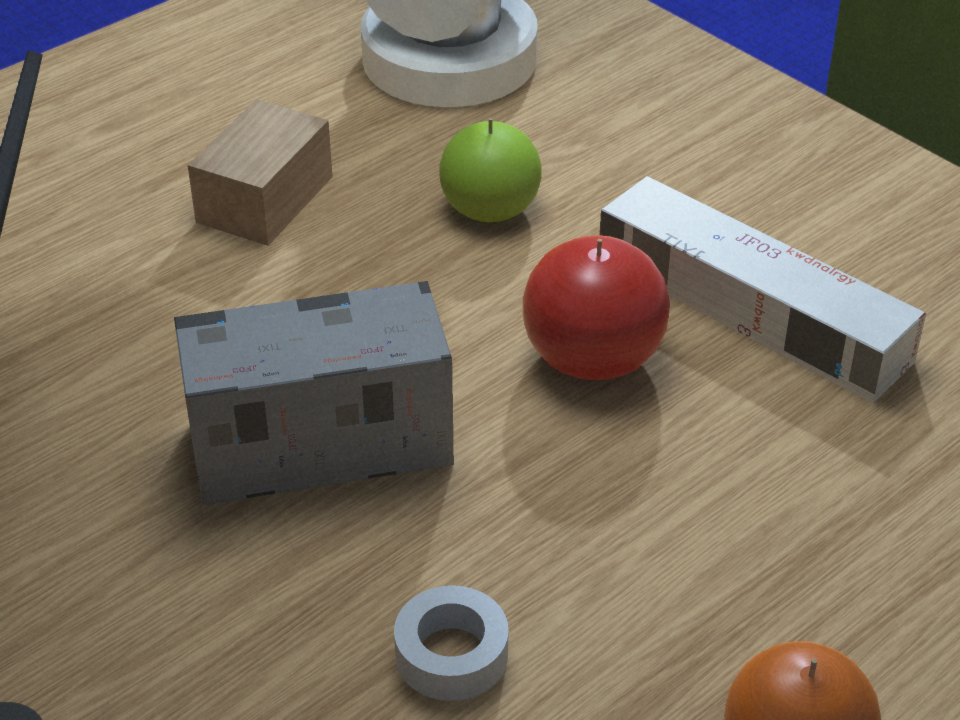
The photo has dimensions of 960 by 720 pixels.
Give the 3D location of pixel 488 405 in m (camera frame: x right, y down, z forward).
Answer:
(0.005, 0.025, 0.955)

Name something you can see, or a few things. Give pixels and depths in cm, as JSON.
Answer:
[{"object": "box", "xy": [769, 289], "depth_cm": 96.9}]

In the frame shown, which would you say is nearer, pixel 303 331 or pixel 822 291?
pixel 303 331

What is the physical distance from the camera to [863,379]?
3.117ft

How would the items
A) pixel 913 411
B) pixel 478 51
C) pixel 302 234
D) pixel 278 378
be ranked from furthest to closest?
1. pixel 478 51
2. pixel 302 234
3. pixel 913 411
4. pixel 278 378

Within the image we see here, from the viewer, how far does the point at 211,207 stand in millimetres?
1062

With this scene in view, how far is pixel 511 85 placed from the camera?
3.856ft

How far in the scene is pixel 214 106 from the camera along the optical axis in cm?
117.4

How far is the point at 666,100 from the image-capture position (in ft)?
3.867

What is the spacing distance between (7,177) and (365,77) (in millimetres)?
441

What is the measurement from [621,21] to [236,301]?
402 millimetres

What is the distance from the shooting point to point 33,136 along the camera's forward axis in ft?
3.766

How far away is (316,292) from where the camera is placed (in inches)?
40.45

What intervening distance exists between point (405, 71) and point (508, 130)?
0.134m

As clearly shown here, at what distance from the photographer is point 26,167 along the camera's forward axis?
1.122 m

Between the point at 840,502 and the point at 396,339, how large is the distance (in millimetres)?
248

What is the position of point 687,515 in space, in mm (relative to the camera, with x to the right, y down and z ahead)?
(108, 81, 894)

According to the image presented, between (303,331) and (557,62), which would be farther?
(557,62)
